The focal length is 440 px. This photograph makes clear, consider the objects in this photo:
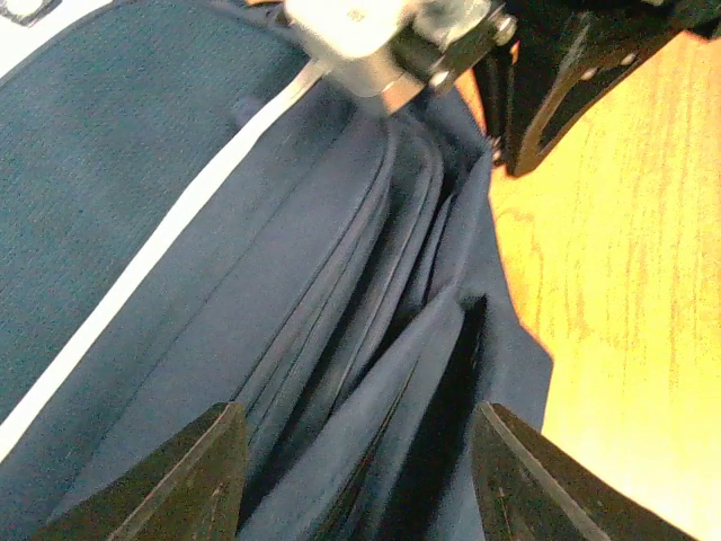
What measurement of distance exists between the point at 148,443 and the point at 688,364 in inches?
8.69

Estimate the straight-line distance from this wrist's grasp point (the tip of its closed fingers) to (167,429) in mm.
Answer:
66

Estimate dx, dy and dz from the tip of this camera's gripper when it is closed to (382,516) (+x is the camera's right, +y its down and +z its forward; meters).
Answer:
(0.008, 0.051, 0.057)

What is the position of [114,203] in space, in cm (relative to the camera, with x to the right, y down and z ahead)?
(-8.6, -2.5, 15.5)

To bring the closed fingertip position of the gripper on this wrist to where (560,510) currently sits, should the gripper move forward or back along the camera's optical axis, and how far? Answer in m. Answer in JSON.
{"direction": "back", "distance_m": 0.039}

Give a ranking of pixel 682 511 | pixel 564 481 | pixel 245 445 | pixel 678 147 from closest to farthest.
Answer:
1. pixel 564 481
2. pixel 245 445
3. pixel 682 511
4. pixel 678 147

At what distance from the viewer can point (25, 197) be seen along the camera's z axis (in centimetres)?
15.7

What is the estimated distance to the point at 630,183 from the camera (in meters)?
0.243

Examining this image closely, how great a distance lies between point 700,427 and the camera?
18.3 cm

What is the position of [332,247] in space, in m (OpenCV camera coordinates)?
(-0.008, -0.009, 0.148)

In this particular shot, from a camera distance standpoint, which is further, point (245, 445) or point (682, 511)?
point (682, 511)

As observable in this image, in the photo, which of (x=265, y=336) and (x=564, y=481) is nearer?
(x=564, y=481)

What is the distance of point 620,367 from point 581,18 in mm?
149

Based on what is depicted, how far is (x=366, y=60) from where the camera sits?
0.102 metres

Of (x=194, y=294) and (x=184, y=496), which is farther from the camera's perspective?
(x=194, y=294)

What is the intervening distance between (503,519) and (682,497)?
0.145 m

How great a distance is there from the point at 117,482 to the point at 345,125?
14.1 centimetres

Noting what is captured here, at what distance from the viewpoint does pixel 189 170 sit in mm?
160

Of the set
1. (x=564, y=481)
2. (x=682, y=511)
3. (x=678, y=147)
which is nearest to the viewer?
(x=564, y=481)

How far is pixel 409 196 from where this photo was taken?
16.2 cm

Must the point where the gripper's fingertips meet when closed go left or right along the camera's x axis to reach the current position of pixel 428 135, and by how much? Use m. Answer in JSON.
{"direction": "right", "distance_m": 0.028}

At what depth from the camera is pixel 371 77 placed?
0.107 m

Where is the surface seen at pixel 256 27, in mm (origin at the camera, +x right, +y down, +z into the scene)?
(-43, -105, 188)

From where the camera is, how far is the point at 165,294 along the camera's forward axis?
0.141m

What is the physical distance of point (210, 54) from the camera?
18.2 cm

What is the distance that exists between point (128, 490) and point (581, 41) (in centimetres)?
15.0

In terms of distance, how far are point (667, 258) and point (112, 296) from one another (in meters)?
0.249
